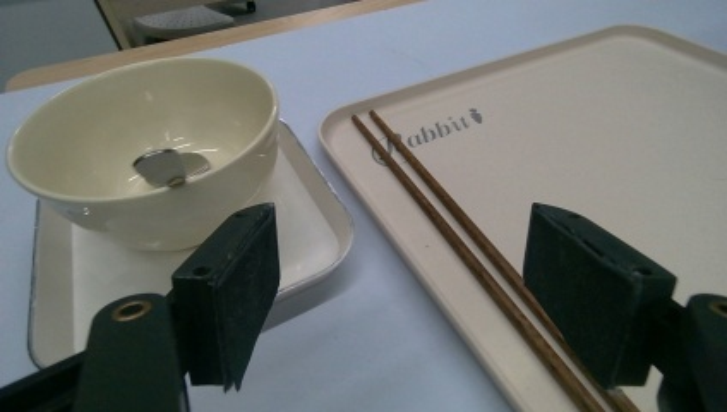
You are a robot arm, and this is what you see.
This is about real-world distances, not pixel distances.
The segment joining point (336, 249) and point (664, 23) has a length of 19 in.
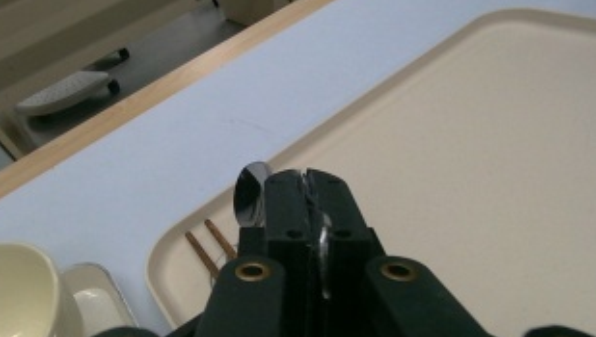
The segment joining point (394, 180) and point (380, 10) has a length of 10 in.
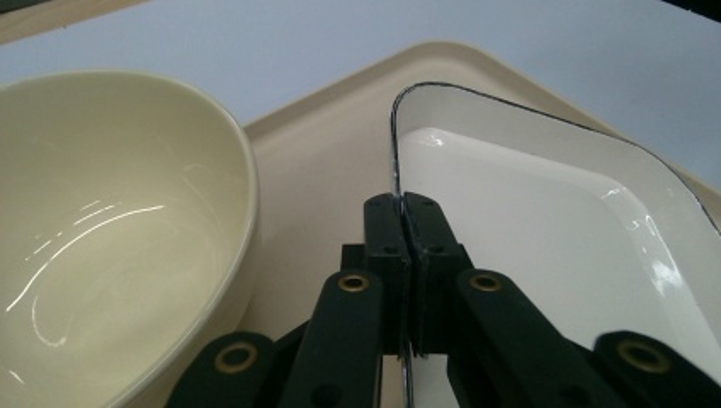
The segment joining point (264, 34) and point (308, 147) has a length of 5 in.
